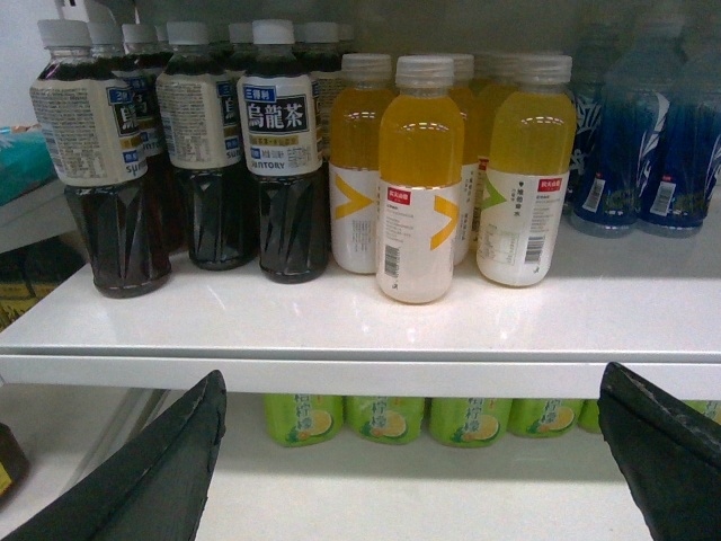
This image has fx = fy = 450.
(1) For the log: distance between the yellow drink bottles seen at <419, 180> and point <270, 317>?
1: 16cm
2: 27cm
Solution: 1: 16cm
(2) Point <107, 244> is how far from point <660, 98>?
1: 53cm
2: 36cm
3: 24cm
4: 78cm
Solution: 1: 53cm
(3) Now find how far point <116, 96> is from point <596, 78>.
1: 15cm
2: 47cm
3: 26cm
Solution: 2: 47cm
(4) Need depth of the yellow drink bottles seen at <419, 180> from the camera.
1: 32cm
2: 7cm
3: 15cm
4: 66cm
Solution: 1: 32cm
